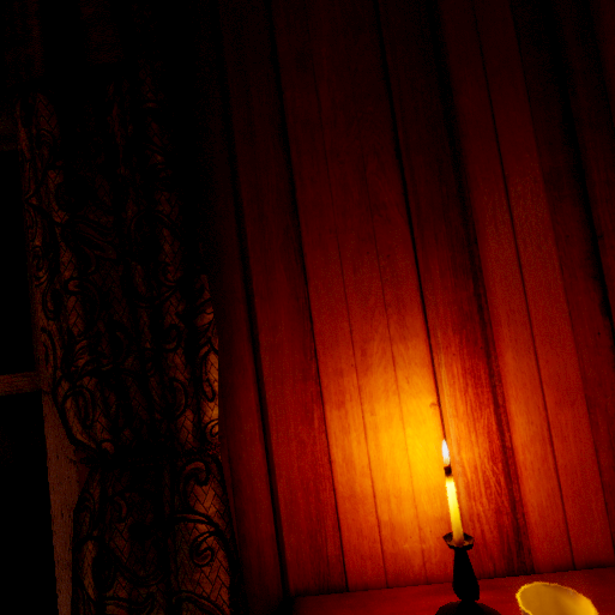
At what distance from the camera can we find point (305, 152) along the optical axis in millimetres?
1068

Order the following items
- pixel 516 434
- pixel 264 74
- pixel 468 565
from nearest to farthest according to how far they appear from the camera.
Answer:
1. pixel 468 565
2. pixel 516 434
3. pixel 264 74

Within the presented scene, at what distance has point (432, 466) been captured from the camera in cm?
99

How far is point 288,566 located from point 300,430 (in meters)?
0.34

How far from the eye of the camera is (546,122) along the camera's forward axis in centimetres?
107

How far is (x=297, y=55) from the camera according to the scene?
1.09 meters

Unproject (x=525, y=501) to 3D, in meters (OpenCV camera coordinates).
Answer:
(0.55, 0.49, 0.98)

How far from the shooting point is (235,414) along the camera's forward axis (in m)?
1.01

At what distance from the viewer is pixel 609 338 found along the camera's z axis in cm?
102

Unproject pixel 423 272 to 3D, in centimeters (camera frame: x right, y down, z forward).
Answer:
(31, -9, 104)

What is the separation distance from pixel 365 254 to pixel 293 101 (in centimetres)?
48

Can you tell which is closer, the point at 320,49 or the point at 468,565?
the point at 468,565

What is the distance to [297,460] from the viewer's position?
997mm

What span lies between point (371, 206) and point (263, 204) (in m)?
0.29

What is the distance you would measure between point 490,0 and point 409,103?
37 cm

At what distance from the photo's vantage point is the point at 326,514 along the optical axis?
985 millimetres

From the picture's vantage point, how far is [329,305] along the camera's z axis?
1031 millimetres

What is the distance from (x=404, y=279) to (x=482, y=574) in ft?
2.51

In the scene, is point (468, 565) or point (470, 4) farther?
point (470, 4)

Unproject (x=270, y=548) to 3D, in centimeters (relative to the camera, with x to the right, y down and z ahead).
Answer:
(-10, 62, 98)

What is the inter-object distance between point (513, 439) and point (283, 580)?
690 mm

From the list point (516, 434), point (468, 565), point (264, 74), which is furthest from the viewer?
point (264, 74)
